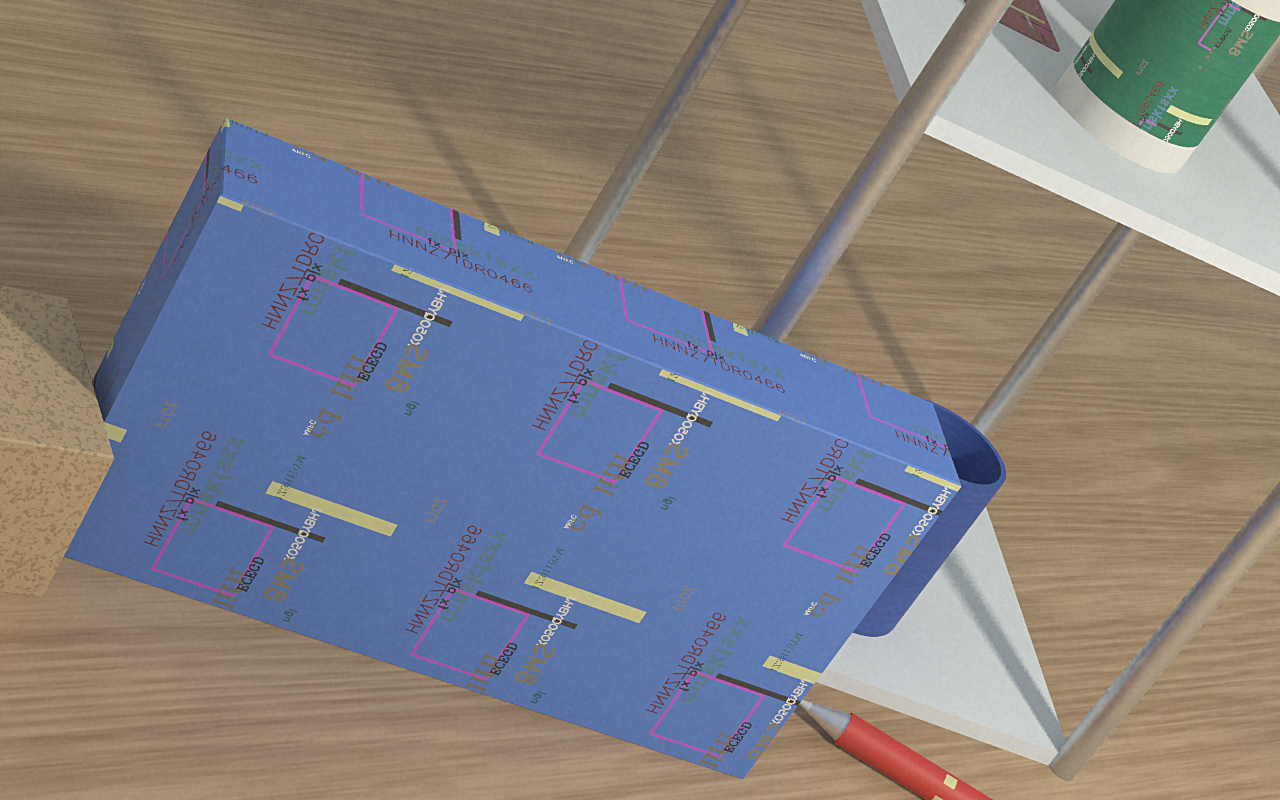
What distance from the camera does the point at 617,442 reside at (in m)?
0.998

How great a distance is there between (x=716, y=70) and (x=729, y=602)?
2.553 ft

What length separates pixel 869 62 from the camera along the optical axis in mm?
1936

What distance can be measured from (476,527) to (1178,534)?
67.0 cm

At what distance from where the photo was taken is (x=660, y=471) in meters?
1.009

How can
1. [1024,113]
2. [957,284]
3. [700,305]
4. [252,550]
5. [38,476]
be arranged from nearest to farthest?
[38,476]
[252,550]
[1024,113]
[700,305]
[957,284]

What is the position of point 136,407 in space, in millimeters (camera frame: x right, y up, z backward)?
(-196, -3, -963)

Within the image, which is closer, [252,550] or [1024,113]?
[252,550]

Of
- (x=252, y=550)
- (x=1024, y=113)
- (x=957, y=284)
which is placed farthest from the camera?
(x=957, y=284)

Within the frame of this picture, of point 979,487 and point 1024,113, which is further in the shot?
point 979,487

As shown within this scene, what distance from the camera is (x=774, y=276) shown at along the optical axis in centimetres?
154.6

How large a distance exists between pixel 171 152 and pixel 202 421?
14.14 inches

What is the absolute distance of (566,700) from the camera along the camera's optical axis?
107.7 centimetres

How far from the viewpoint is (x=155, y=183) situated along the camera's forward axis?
1262 mm

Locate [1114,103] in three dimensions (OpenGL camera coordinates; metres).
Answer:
(0.212, 0.132, -1.106)

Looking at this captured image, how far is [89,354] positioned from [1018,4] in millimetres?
475

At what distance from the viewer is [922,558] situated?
1.222 meters

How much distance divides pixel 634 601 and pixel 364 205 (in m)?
0.211

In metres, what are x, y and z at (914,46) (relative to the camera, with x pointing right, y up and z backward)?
(0.120, 0.155, -1.087)

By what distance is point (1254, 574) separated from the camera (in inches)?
61.42

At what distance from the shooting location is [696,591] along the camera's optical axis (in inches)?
41.29

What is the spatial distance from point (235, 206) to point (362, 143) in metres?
0.498
